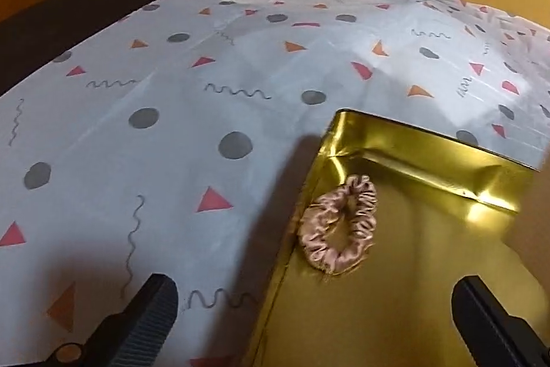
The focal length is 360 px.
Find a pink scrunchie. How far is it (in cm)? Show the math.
Pixel: (318, 219)
Opposite edges: (304, 254), (376, 204)
Size in pixels = sqrt((376 - 304)^2 + (254 - 204)^2) = 88 px
Real size ≈ 6.4 cm
Depth = focal length * real size / size in pixels = 360 * 6.4 / 88 = 26.2 cm
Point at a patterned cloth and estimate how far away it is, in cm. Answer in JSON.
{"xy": [164, 144], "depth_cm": 30.5}
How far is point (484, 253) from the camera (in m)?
0.276
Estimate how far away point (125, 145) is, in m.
0.296
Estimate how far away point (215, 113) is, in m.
0.341
